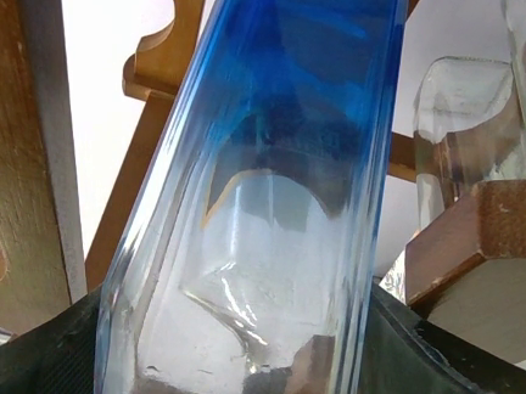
Is the blue bottle near (x=236, y=285) within a radius of 2 cm around the gripper fingertips? (yes/no)
Answer:
no
